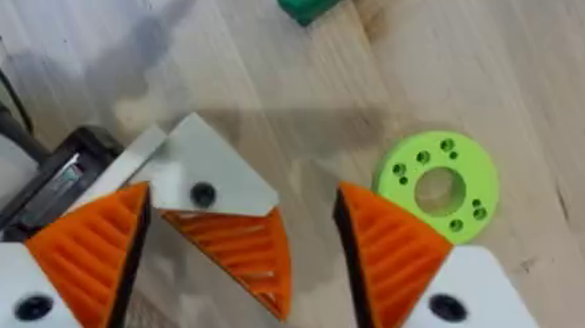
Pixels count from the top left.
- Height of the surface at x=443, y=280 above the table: 28.2 centimetres
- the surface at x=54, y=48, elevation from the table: 0.0 centimetres
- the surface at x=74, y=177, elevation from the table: 19.3 centimetres
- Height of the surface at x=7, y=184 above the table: 20.3 centimetres
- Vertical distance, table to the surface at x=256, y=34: 0.0 centimetres
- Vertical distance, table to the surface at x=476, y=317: 29.1 centimetres
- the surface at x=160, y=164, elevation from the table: 18.2 centimetres
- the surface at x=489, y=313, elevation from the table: 29.0 centimetres
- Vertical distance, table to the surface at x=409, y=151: 2.0 centimetres
